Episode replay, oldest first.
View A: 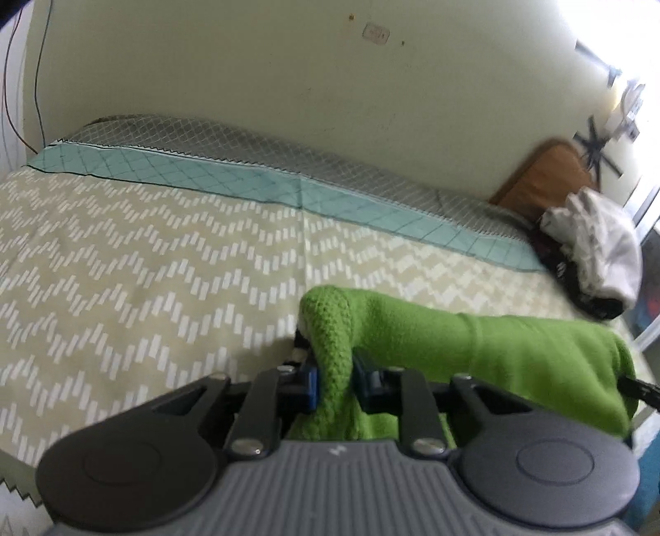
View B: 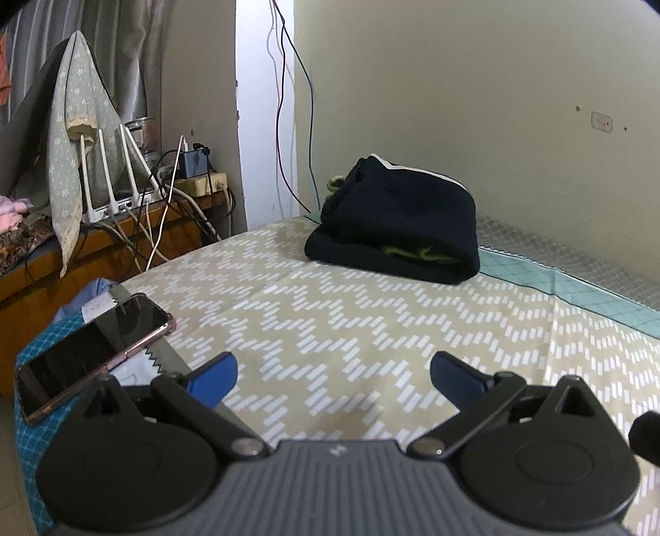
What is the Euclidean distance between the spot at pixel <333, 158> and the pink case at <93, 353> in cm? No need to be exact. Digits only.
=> 53
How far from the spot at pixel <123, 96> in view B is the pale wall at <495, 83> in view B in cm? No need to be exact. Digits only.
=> 81
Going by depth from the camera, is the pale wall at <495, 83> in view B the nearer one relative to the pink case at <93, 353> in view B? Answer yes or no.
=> No
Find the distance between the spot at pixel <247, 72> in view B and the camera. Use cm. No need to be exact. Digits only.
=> 45
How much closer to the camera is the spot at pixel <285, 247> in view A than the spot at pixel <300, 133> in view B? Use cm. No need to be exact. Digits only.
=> 34
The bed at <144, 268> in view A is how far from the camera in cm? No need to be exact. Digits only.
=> 18
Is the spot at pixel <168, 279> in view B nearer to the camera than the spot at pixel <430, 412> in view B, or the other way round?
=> spot at pixel <430, 412> in view B
